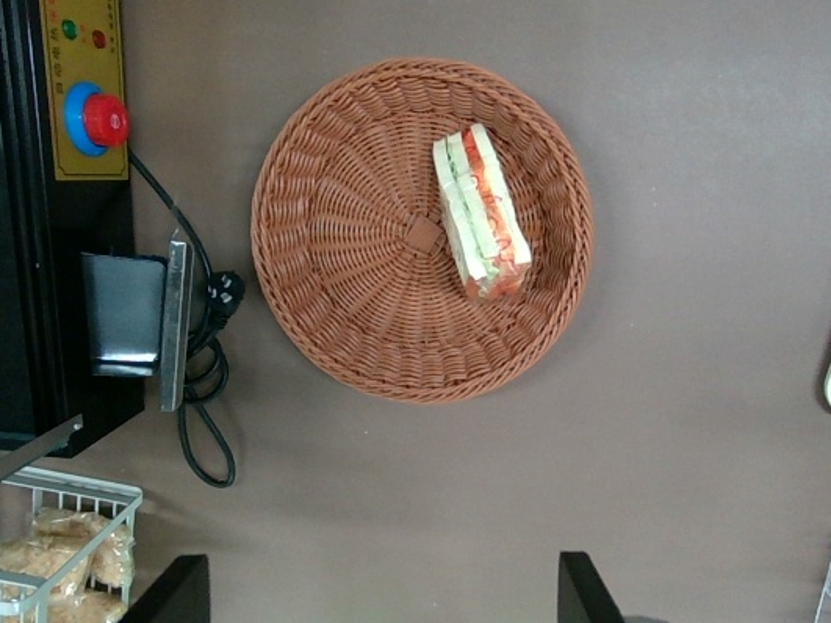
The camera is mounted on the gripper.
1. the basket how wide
about 289 millimeters
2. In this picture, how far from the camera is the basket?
about 554 millimeters
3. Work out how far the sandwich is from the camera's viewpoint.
about 458 millimeters
